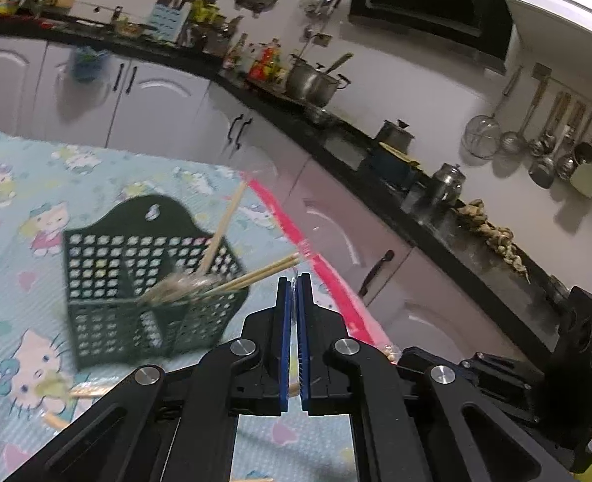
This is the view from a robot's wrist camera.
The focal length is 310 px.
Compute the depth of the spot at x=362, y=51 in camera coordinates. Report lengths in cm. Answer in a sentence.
The spot at x=362, y=51 appears at a camera distance of 132.7 centimeters.
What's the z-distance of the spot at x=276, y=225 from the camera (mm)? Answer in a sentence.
The camera sees the spot at x=276, y=225 at a depth of 658 millimeters.
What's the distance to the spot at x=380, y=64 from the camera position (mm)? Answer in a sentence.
The spot at x=380, y=64 has a depth from the camera of 1253 millimeters.
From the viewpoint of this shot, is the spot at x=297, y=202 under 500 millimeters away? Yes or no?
No
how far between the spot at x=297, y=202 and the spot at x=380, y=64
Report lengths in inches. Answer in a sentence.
The actual distance between the spot at x=297, y=202 and the spot at x=380, y=64 is close to 36.5 inches.
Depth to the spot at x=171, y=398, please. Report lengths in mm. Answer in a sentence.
From the lens, the spot at x=171, y=398 is about 65 millimeters away.
